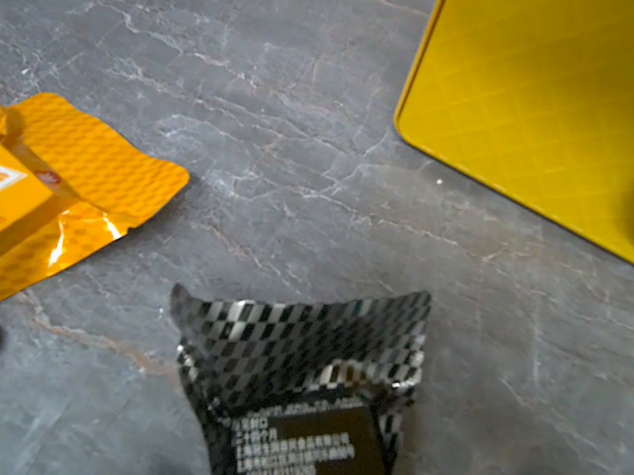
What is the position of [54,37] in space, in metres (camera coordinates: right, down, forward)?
(-0.100, -0.071, 0.172)

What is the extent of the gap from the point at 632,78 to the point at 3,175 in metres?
0.164

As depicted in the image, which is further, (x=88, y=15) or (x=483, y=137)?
(x=88, y=15)

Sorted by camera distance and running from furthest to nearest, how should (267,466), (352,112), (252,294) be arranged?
(352,112), (252,294), (267,466)

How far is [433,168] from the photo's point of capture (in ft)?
0.562

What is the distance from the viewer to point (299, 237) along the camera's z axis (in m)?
0.146

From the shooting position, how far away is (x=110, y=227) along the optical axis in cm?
12.3

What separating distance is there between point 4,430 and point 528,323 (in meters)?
0.147

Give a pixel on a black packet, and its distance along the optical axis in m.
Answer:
[303, 440], 0.100 m

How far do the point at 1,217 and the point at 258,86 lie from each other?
100 millimetres

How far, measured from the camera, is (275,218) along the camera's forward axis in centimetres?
14.8

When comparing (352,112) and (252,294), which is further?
(352,112)

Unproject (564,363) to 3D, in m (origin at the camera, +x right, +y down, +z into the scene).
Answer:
(0.075, 0.036, 0.139)

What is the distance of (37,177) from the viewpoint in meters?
0.130

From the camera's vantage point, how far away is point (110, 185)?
0.445 feet

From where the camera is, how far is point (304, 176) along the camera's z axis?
159mm

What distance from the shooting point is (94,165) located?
0.139 m

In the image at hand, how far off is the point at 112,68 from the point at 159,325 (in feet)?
0.325
